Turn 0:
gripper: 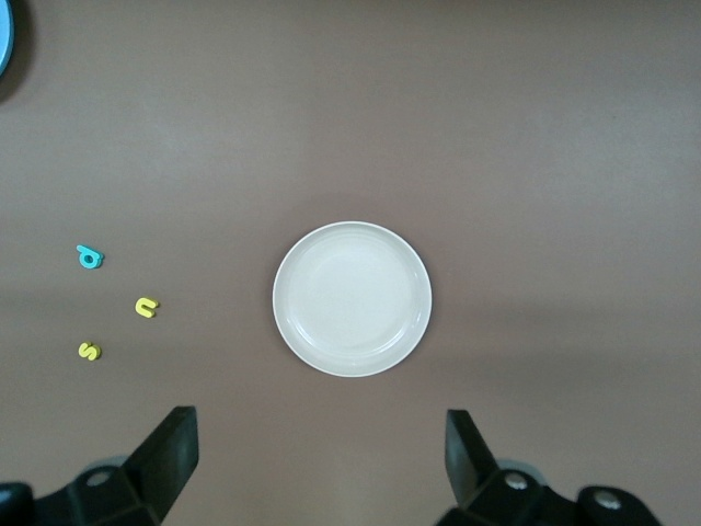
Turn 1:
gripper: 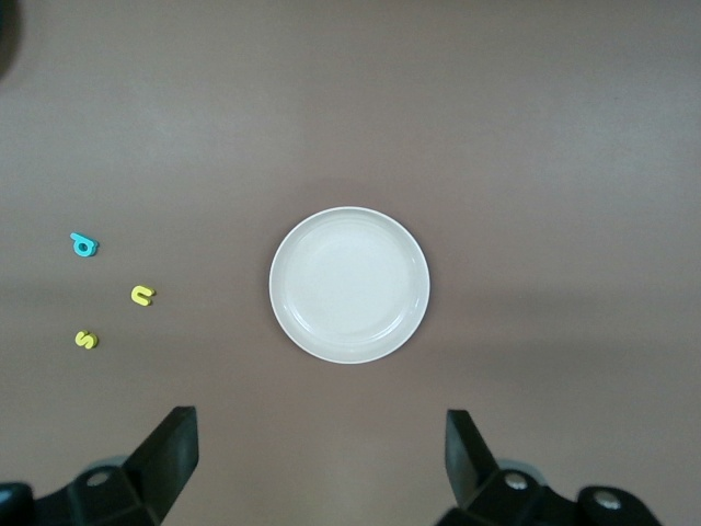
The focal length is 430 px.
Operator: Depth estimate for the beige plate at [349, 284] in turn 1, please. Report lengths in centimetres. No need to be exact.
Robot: It's roughly 54 centimetres from the lens.
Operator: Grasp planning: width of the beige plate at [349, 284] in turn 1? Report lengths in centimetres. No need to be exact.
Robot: About 20 centimetres, judging by the image.
